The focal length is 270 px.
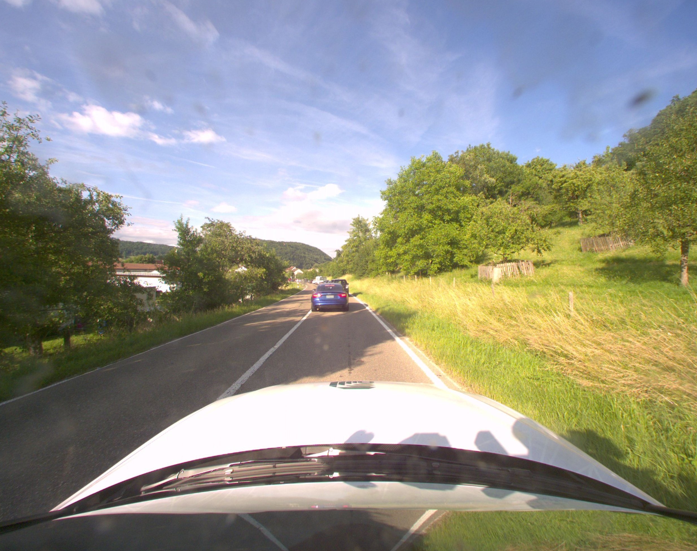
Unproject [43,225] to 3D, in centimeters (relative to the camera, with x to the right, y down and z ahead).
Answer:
(-690, -111, 617)

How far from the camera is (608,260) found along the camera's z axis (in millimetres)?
15416

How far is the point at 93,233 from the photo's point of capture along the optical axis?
7.10m

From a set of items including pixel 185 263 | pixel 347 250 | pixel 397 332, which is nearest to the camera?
pixel 397 332

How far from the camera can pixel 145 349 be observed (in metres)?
6.33

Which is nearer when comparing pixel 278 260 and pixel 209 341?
pixel 209 341

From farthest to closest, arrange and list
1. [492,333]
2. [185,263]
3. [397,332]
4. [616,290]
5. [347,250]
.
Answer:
[347,250], [185,263], [616,290], [397,332], [492,333]

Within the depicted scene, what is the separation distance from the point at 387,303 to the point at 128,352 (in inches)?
469

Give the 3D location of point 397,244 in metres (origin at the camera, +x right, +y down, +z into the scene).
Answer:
(4.76, -2.99, 26.48)

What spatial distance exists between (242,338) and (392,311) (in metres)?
6.62

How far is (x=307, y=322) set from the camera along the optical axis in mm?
9712

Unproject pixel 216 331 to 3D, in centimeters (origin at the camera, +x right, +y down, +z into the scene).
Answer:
(-406, 171, 836)

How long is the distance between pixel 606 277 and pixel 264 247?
79.0ft

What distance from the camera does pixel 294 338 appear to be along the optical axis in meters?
7.25

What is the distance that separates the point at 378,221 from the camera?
2570 centimetres

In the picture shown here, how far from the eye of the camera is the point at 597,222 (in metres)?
18.4

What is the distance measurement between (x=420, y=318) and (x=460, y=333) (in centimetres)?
349

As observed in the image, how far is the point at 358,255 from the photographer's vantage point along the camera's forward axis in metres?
51.2

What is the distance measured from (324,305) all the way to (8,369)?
29.5ft

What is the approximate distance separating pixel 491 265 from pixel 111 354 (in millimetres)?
17006

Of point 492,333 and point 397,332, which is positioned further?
point 397,332

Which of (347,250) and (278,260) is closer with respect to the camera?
(278,260)

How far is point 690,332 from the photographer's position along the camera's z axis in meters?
4.58
